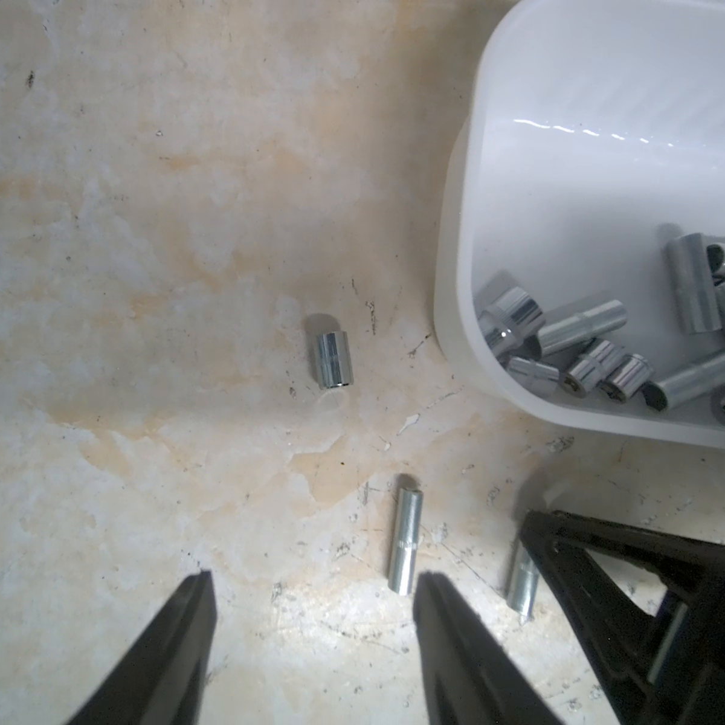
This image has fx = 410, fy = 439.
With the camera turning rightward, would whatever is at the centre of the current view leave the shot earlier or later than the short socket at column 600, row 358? Earlier
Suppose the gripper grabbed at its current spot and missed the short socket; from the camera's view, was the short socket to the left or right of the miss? Right
